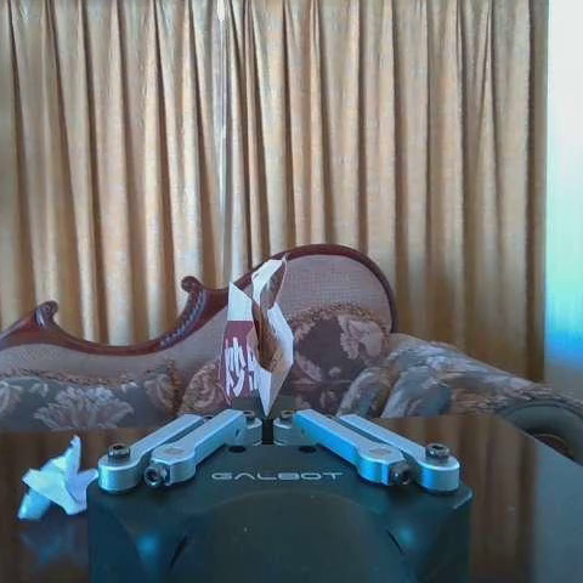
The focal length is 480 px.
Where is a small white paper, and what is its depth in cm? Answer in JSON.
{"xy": [57, 482], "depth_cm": 45.9}
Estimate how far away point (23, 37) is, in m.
2.27
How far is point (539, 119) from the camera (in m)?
2.38
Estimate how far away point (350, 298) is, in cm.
179.6
